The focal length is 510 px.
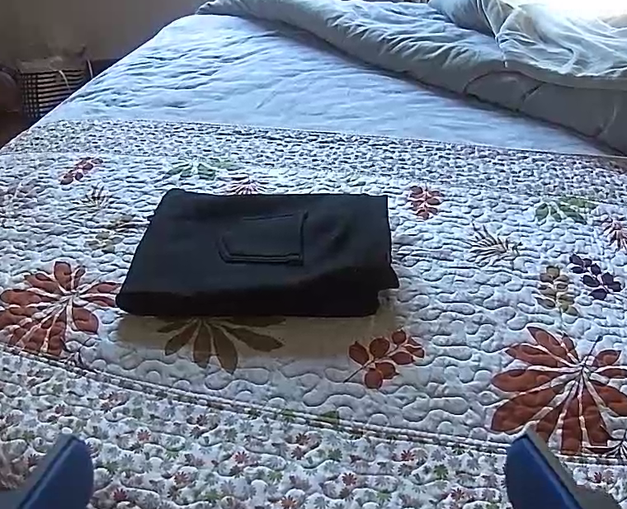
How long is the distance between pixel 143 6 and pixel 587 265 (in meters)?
2.38

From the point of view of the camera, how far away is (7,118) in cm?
226.4

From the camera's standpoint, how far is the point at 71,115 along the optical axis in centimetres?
107.4

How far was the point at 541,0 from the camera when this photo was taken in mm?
1834

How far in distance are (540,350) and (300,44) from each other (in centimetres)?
120.8

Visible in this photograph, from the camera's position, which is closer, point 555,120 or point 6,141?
point 555,120

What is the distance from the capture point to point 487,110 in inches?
42.40

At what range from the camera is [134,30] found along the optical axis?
7.544 ft

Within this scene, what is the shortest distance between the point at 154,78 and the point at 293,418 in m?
1.07

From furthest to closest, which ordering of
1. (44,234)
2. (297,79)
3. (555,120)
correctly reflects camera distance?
(297,79)
(555,120)
(44,234)

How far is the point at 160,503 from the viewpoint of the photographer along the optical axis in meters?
0.39

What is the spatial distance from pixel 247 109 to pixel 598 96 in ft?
2.51

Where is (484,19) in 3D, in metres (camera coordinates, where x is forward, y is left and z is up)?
(1.261, -0.481, 0.670)

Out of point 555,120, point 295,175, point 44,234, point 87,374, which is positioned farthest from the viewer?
point 555,120

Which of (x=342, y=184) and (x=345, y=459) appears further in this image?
(x=342, y=184)

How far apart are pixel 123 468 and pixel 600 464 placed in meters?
0.47

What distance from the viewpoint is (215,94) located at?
115.5 cm

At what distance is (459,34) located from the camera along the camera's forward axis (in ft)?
4.14

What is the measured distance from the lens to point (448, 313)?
1.875 ft

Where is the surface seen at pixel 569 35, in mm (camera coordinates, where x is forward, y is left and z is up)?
(1051, -629, 553)

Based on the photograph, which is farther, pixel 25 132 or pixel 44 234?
pixel 25 132

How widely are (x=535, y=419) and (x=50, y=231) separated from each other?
699 mm

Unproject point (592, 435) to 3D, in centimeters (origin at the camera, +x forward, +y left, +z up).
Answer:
(44.1, -29.2, -18.0)
